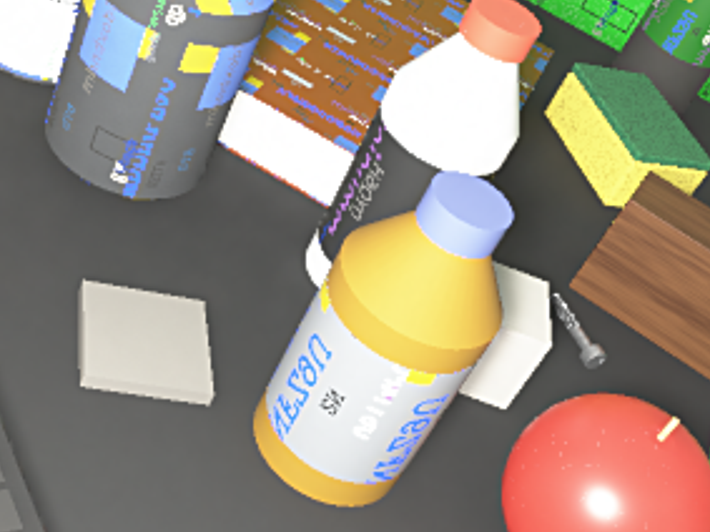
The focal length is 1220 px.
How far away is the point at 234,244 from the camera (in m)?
0.559

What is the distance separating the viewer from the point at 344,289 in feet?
1.385

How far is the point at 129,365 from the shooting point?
469 millimetres

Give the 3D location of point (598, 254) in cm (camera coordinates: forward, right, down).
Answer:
(62.6, 12.3, -0.6)

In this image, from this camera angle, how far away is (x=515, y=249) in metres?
0.648

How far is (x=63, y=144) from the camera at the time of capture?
53.9 centimetres

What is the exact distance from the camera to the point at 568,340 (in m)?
0.608

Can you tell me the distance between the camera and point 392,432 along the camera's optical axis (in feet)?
1.454

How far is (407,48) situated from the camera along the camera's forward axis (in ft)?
2.260

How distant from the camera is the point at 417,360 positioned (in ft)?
1.372
